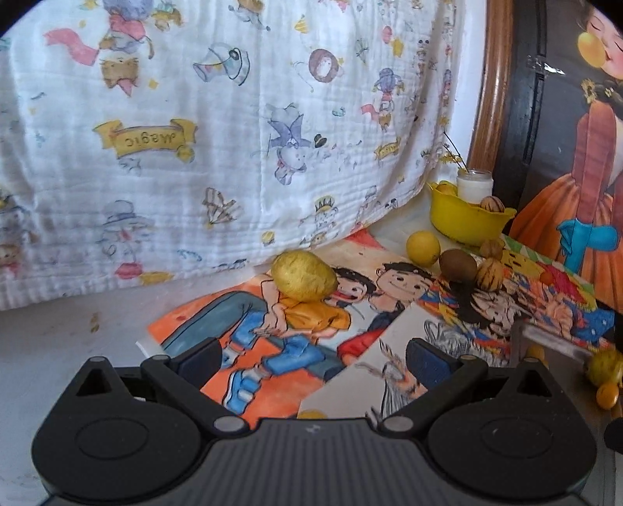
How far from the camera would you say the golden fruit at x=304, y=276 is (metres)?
The golden fruit at x=304, y=276 sits about 0.289 metres away.
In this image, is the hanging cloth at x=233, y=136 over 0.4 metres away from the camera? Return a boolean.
false
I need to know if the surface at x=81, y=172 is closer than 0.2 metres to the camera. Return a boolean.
true
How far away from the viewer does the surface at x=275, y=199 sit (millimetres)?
About 253 millimetres from the camera.
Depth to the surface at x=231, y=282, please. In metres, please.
Looks like 0.300 metres.
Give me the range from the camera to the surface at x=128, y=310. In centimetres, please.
21.2 centimetres or so.
